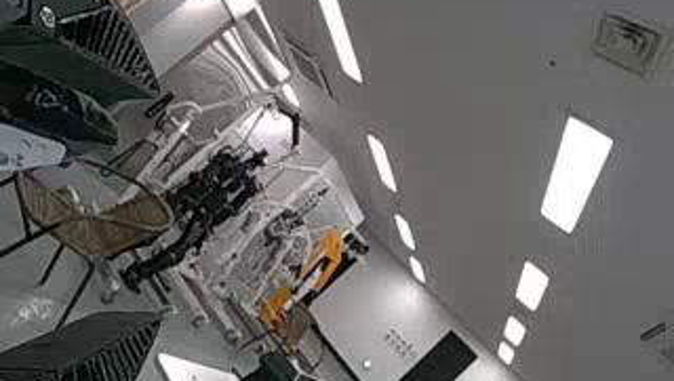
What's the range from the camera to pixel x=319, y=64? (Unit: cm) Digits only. 549
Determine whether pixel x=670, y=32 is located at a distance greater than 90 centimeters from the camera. Yes
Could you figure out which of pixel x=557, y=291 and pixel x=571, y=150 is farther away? pixel x=557, y=291
